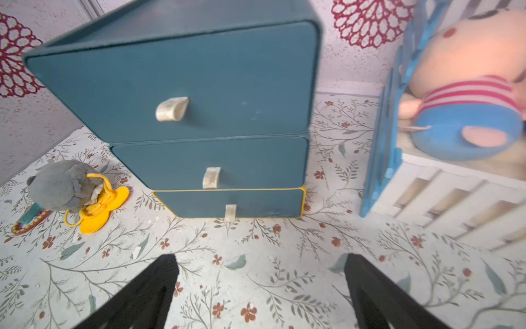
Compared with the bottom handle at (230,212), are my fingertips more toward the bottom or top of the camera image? Bottom.
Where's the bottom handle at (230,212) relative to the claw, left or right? Left.
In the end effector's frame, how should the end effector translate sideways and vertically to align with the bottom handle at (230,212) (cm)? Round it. 4 cm to the left, 7 cm down.
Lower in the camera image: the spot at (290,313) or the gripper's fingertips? The spot at (290,313).
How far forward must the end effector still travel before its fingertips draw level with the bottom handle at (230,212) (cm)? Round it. Around 12 cm.
